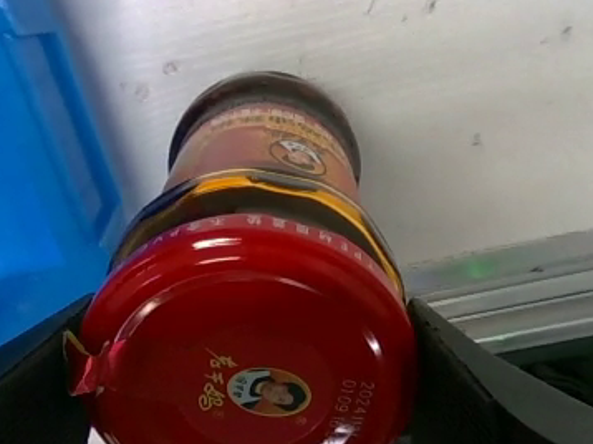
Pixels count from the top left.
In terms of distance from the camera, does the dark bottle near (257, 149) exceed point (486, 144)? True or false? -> False
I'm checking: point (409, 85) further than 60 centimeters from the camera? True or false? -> False
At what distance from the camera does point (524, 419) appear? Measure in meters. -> Depth: 0.080 meters.
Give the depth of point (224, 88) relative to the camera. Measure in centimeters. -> It's about 22.2 centimeters away.
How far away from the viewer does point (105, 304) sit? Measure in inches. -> Depth: 4.5 inches.
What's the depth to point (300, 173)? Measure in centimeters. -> The camera is 14.7 centimeters from point (300, 173).
